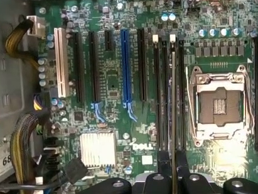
**Can you tell how far the surface at <89, 112> is from the camera? Tell me briefly.**
Somewhere near 33.0 cm.

**Quick sanity check: the CPU socket at <219, 104> more than 70 cm out from the camera?**
No

**Let me know the depth of the heatsink at <99, 147>. Tell me briefly.**
I'd estimate 32.5 cm.

**If you measured straight from the heatsink at <99, 147> to the CPU socket at <219, 104> with a ruler, what would you get? Tell me briefly.**
Approximately 16.2 cm.

